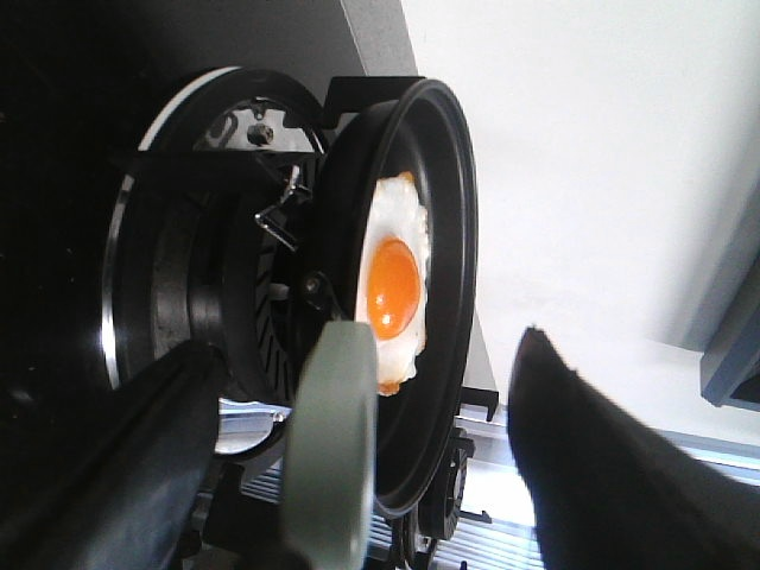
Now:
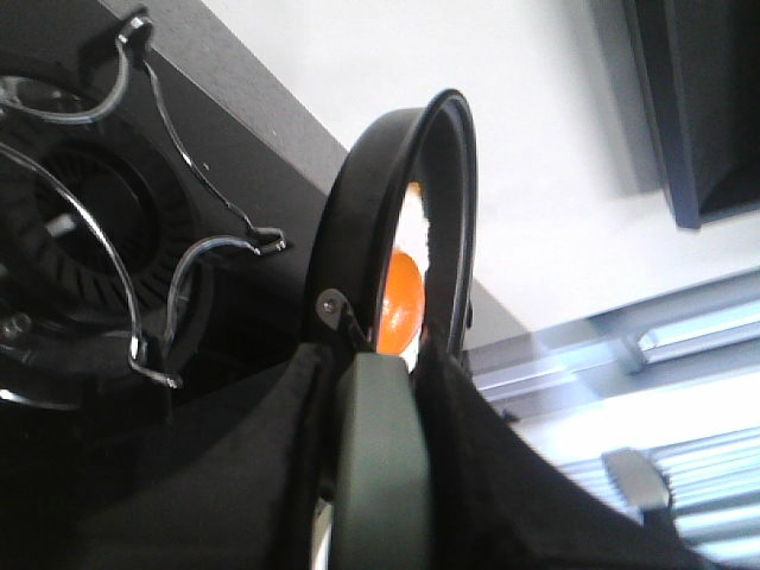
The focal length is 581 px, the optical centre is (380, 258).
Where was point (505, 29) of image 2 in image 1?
[665, 175]
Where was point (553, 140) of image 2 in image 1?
[639, 276]
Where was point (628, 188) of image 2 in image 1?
[673, 338]
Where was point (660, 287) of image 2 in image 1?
[641, 421]
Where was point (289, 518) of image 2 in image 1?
on the gripper
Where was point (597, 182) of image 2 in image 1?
[651, 323]
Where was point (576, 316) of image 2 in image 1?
hidden
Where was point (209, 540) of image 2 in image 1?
on the gripper
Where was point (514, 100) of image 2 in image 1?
[630, 231]
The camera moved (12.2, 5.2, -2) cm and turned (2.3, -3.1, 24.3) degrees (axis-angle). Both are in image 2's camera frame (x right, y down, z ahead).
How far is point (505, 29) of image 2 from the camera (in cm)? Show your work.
In image 1: (665, 175)
Lens distortion: small
Without the rotation = (665, 175) rotated by (-2.3, 3.1, -24.3) degrees = (645, 78)
Disparity in x = 645 - 505 = 140 px
Pixels from centre = 645 - 380 = 265 px
Depth = (focal length * move right - pixels from centre * move ahead) / disparity = (581 * 12.2 - 265 * (-2)) / 140 = (7088.2 - (-530)) / 140 = 7618.2 / 140 = 54.4 cm
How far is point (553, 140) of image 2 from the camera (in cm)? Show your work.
In image 1: (639, 276)
Lens distortion: small
Without the rotation = (639, 276) rotated by (-2.3, 3.1, -24.3) degrees = (665, 182)
Disparity in x = 665 - 553 = 112 px
Pixels from centre = 665 - 380 = 285 px
Depth = (focal length * move right - pixels from centre * move ahead) / disparity = (581 * 12.2 - 285 * (-2)) / 112 = (7088.2 - (-570)) / 112 = 7658.2 / 112 = 68.4 cm
